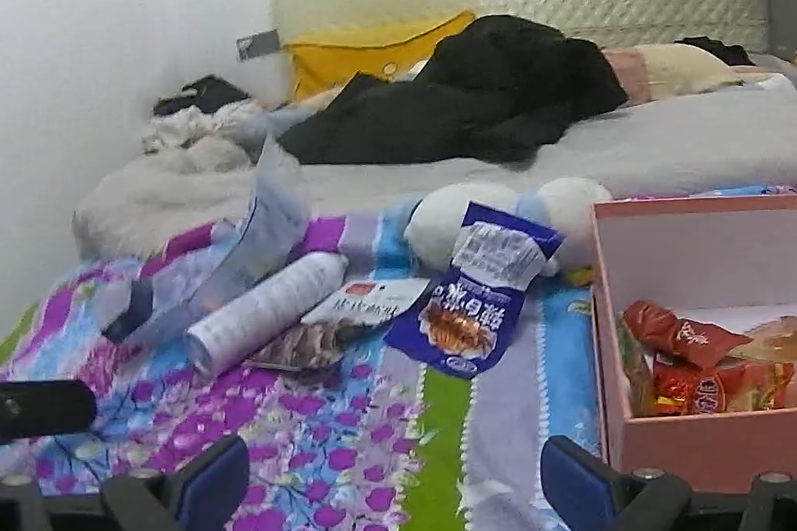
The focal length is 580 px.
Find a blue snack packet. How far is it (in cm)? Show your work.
Pixel: (462, 326)
Endpoints: (431, 365), (524, 219)
Span in the image = √((524 − 431)² + (365 − 219)²) = 173 px
Real span ≈ 16.8 cm
Distance from the camera = focal length × real span / span in the image = 580 × 16.8 / 173 = 56.3 cm
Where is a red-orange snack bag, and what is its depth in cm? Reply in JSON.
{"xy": [696, 343], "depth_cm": 42.9}
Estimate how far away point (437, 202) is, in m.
0.632
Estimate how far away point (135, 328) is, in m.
0.593
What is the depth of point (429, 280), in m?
0.669
